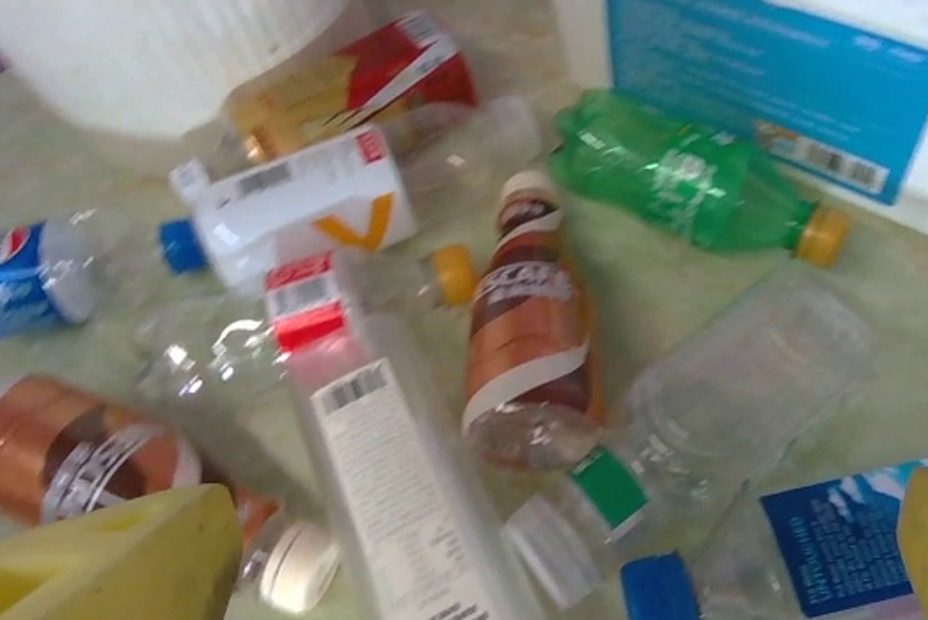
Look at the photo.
[request] The brown bottle at (533, 414) to the green bottle at (701, 183), how far? Answer in centimetres.
[reply] 14.3 cm.
[request] How much jaw opening does the brown bottle at (533, 414) require? Answer in centimetres.
[reply] 5.2 cm.
[request] the green bottle at (701, 183), width
Answer in centimetres.
[reply] 5.4 cm.
[request] Need the green bottle at (701, 183)'s length. Answer in centimetres.
[reply] 15.5 cm.
